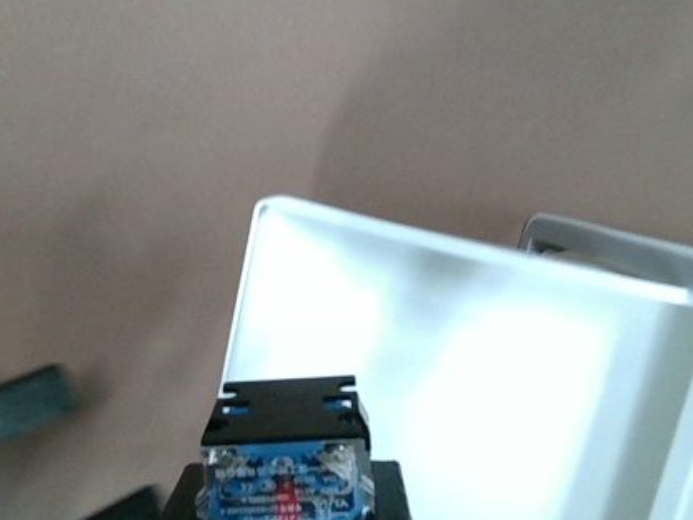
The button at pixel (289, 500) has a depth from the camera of 12.2 cm.
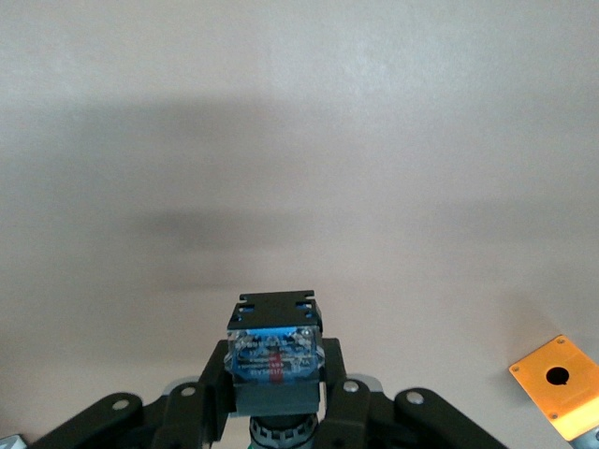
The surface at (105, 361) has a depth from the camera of 39.3 cm.
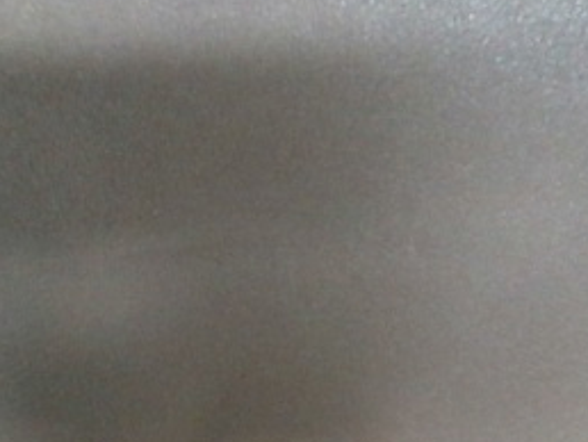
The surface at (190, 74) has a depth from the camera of 13.2 cm.
